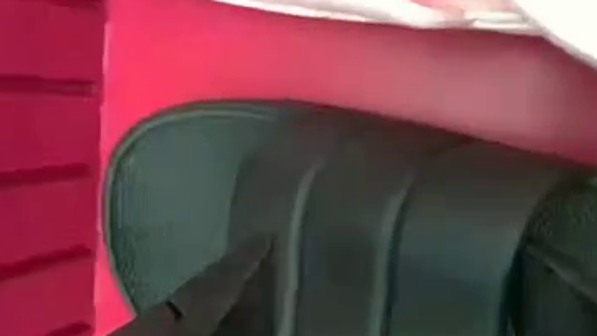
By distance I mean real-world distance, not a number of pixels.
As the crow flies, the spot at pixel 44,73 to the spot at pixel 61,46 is 1.1 cm.
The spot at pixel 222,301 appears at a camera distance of 7.5 cm.
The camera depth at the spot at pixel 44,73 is 18.3 cm.
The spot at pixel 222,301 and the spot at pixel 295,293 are 5.2 cm apart.
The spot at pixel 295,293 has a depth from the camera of 12.5 cm.
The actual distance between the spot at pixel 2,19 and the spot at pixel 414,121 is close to 12.7 cm.
